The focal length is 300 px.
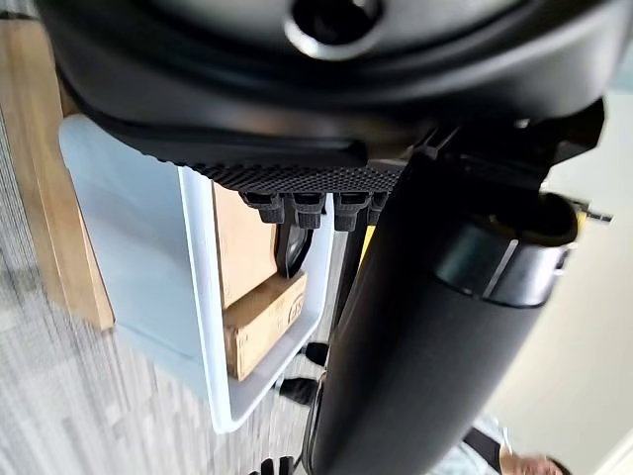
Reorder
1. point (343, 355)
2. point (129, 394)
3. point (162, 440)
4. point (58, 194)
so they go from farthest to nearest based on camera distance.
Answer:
1. point (162, 440)
2. point (129, 394)
3. point (58, 194)
4. point (343, 355)

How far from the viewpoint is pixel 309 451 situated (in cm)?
8.8

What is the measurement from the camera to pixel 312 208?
14.2 centimetres

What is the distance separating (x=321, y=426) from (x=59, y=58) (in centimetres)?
8.8

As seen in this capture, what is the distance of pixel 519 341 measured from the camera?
5.3cm

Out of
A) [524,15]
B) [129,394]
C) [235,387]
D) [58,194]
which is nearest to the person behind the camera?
[524,15]

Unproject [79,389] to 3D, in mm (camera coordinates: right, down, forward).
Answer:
(-609, 327, 717)

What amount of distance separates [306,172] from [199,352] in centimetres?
39.3

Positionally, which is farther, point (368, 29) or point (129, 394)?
point (129, 394)

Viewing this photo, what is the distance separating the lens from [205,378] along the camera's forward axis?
0.42m

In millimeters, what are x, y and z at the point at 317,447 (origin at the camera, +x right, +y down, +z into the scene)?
(-4, 51, 79)

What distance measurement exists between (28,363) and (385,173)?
2.796 feet

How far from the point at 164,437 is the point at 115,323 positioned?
2.365 feet

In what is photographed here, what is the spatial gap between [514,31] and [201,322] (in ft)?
1.31

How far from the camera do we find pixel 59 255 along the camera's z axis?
513 millimetres

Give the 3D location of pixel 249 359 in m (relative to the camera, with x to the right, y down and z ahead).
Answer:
(-0.161, 0.208, 0.583)

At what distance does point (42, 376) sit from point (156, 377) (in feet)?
1.07

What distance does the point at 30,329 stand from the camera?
587mm

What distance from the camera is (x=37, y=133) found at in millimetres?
426

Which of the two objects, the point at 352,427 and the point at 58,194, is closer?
the point at 352,427

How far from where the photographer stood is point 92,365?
0.73 meters

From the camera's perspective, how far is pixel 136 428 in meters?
0.91

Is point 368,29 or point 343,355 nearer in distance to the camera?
point 368,29
